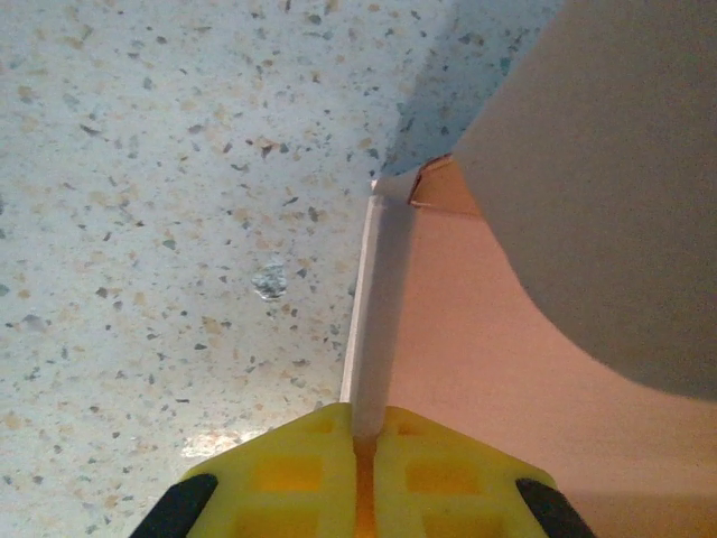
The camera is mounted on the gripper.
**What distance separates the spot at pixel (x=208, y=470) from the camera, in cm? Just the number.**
6.4

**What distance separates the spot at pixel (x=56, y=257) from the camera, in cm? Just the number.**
10.1

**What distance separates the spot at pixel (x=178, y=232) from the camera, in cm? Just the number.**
10.5

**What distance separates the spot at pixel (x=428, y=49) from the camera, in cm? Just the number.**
10.6

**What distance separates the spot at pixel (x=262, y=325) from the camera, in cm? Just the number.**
11.2

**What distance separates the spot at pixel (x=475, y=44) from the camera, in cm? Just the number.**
10.8

